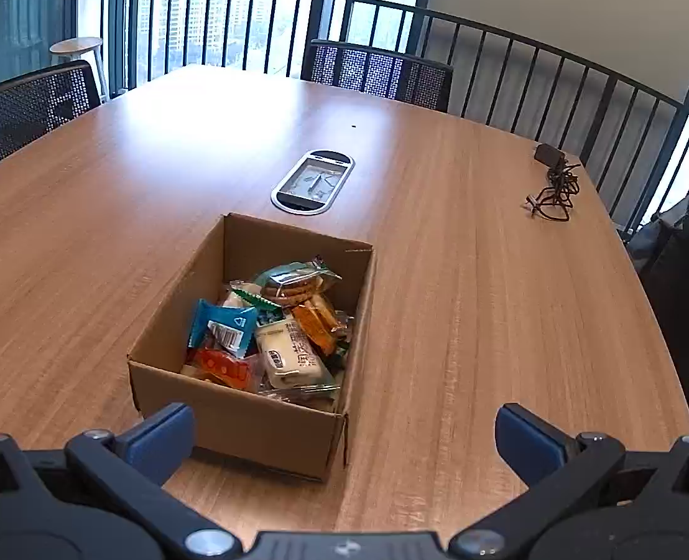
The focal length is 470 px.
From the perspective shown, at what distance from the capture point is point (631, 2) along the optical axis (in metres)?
1.457

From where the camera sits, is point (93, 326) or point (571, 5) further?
point (571, 5)

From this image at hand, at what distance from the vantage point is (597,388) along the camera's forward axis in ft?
1.561

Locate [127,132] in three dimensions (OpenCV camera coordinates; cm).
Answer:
(-42.5, -29.4, 81.4)

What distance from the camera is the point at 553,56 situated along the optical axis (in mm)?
1657

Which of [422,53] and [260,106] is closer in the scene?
[260,106]

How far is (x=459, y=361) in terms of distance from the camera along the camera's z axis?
0.479m

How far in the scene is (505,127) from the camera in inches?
74.51

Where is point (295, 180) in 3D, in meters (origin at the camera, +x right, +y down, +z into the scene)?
(-0.080, -0.162, 0.743)

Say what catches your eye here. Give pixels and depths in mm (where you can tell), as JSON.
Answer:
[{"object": "metal cable hatch", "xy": [312, 181]}, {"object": "open cardboard box", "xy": [233, 429], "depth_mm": 303}, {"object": "wooden bench", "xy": [476, 279], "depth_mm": 604}, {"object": "coiled black cable", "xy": [553, 188]}, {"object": "blue packet", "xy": [221, 324], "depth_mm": 383}, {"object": "pale cream bar", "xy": [289, 360], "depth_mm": 363}]

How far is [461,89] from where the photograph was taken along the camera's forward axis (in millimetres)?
1866

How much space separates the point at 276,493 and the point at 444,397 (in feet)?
0.627

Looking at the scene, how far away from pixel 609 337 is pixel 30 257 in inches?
30.23

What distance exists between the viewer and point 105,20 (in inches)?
80.29

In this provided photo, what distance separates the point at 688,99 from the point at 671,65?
0.598ft

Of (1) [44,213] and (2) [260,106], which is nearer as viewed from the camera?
(1) [44,213]

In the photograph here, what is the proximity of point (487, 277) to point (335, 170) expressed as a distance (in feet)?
1.098

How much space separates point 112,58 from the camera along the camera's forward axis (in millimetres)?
2161
